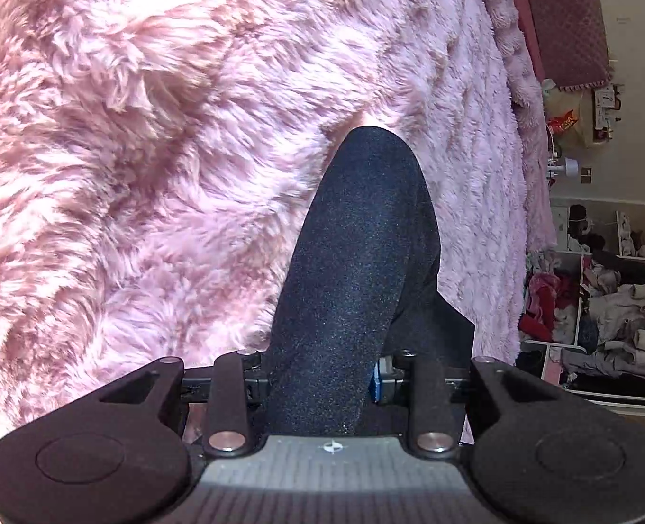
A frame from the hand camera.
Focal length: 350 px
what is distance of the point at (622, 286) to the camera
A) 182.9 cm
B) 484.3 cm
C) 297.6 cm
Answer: A
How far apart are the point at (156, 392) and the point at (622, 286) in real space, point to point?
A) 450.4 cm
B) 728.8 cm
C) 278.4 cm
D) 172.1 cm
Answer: C
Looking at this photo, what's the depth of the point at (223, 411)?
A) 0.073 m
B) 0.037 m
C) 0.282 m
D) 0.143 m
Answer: A
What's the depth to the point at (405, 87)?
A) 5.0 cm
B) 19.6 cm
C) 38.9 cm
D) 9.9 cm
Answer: B
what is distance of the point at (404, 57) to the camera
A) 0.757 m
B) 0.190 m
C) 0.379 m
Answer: B
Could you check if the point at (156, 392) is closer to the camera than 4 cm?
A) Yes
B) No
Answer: B
